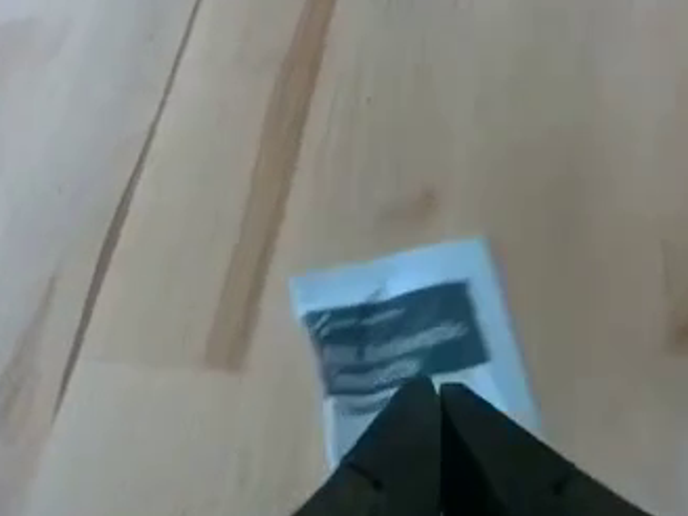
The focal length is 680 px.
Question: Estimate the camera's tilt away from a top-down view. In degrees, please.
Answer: Around 31°.

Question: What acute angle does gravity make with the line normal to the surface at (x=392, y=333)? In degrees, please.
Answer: Around 1°.

